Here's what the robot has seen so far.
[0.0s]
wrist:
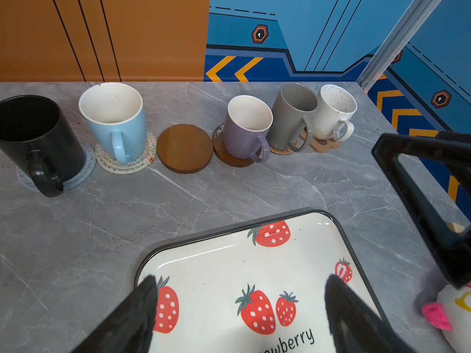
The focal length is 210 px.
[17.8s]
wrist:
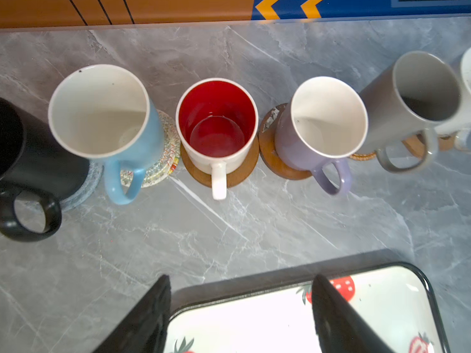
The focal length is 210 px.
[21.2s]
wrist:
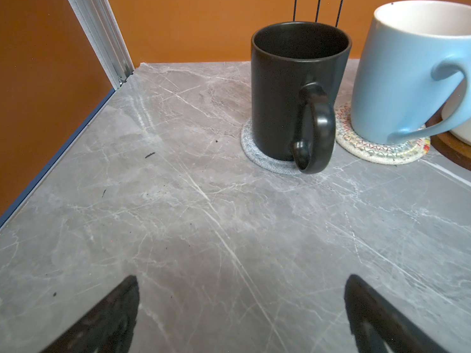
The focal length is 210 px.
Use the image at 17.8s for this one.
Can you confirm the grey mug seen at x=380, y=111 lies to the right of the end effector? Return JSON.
{"answer": true}

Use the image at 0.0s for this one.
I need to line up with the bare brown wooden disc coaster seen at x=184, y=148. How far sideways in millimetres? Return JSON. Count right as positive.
{"right_mm": -110}

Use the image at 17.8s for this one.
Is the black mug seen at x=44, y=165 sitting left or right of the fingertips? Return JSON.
{"answer": "left"}

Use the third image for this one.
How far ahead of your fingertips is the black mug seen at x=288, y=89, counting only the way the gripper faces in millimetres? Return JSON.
{"answer_mm": 111}

